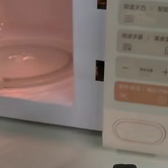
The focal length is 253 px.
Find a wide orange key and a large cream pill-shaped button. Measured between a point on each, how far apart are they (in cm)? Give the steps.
Wide orange key: at (144, 95), depth ≈ 25.6 cm
Large cream pill-shaped button: at (139, 132), depth ≈ 27.5 cm
Difference across the image ≈ 4.1 cm
Depth difference = 27.5 − 25.6 = 1.9 cm
Total distance = √(difference across the image² + depth difference²) = √(4.1² + 1.9²) = 4.5 cm
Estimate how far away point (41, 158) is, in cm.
29.0
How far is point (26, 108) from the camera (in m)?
0.321
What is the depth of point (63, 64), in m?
0.420
